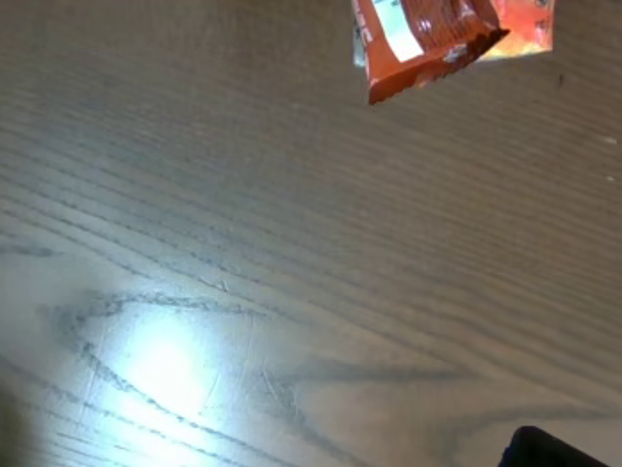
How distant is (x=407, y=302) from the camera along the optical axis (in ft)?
0.966

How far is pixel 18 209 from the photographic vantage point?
9.81 inches

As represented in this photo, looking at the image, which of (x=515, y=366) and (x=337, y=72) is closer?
(x=337, y=72)

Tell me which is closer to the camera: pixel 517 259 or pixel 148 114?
pixel 148 114

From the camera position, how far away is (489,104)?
0.272 metres

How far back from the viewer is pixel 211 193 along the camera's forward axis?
0.861ft

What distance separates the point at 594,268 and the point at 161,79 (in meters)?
0.226

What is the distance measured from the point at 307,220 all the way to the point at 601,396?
0.188m

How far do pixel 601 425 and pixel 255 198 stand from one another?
22.6cm

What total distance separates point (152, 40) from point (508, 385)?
24.6cm

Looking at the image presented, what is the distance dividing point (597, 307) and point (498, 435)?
84 mm

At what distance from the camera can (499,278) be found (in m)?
0.298

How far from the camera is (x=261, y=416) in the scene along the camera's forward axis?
300 millimetres

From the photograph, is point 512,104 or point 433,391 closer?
point 512,104

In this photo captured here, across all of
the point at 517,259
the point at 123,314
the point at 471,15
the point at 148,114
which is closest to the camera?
the point at 471,15

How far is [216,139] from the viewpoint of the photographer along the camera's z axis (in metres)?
0.256

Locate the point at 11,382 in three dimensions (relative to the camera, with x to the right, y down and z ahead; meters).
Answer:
(-0.152, 0.076, 0.272)

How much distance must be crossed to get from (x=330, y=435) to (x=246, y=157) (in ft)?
0.508

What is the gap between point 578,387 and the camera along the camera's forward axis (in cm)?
32.4

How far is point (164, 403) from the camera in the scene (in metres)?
0.289

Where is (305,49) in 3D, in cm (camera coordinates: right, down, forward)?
(-0.3, -7.9, 25.2)

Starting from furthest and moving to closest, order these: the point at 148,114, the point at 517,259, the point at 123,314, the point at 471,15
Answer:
the point at 517,259, the point at 123,314, the point at 148,114, the point at 471,15

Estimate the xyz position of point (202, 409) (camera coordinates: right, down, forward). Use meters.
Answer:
(-0.057, 0.091, 0.293)
